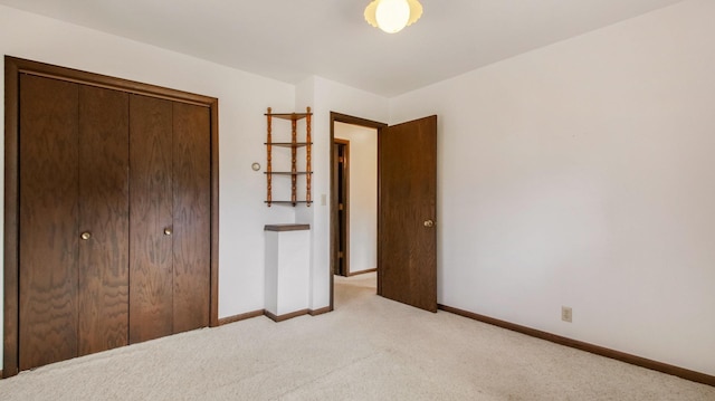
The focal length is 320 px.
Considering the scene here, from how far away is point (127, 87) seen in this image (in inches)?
98.0

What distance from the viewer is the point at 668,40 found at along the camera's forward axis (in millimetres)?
2102

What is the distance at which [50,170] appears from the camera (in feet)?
7.32

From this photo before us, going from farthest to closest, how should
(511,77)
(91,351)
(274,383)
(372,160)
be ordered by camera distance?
(372,160)
(511,77)
(91,351)
(274,383)

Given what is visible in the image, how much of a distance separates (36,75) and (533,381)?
151 inches

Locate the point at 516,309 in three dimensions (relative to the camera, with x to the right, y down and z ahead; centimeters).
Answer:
(139, 96, 280)

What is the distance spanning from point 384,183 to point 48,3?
3108mm

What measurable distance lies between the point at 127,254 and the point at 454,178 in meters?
2.97

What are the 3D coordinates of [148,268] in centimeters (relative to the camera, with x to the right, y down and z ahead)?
(-169, 55, 259)

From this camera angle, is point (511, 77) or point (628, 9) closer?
point (628, 9)

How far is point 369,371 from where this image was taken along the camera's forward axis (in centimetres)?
211

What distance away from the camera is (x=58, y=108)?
2.26 metres

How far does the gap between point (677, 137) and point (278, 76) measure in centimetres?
321

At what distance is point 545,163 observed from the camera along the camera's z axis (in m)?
2.64

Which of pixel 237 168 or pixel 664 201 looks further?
pixel 237 168

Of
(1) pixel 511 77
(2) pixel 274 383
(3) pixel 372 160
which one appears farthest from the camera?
(3) pixel 372 160

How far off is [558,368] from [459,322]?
0.94 m

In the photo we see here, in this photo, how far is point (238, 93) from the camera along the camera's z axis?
10.1 feet

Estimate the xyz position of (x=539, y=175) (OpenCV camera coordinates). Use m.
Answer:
(1.52, -0.21, 2.68)

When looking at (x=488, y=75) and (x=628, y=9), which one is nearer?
(x=628, y=9)

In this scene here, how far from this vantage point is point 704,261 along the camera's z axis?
1.98 metres

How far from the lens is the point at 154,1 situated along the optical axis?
2.03 m

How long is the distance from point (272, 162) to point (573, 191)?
2689mm
